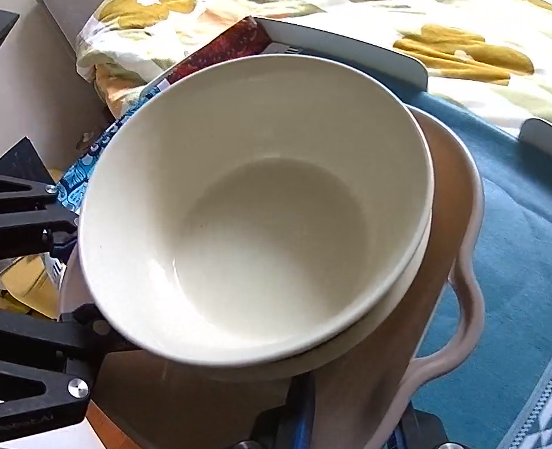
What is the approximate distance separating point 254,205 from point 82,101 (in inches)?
55.89

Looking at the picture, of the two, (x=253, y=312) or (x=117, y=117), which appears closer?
(x=253, y=312)

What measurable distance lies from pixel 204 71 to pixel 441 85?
565 millimetres

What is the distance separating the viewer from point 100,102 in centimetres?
129.5

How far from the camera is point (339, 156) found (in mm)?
142

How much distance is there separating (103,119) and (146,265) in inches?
57.21

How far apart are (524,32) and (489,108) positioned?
1.313 ft

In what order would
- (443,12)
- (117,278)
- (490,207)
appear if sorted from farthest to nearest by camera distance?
(443,12)
(490,207)
(117,278)

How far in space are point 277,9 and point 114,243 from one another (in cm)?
101.9

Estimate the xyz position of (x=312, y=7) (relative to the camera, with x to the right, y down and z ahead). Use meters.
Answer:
(0.071, -0.619, 0.891)

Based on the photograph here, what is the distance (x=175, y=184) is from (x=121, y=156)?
0.030 metres

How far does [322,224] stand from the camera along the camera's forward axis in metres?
0.142

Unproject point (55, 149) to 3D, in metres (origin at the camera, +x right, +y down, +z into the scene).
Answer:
(-0.904, -0.339, 1.256)

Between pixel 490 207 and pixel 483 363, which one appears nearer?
pixel 483 363

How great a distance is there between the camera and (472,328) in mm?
86

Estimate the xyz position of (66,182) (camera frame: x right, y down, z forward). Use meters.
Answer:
(-0.266, -0.063, 0.403)

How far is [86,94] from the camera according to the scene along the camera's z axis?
48.51 inches

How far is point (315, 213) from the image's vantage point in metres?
0.144

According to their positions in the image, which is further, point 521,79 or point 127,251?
point 521,79

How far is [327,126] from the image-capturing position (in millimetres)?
141

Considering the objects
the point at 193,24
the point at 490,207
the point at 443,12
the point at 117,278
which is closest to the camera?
the point at 117,278

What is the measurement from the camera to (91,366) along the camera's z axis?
0.372ft

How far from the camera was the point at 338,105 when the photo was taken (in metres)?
0.133
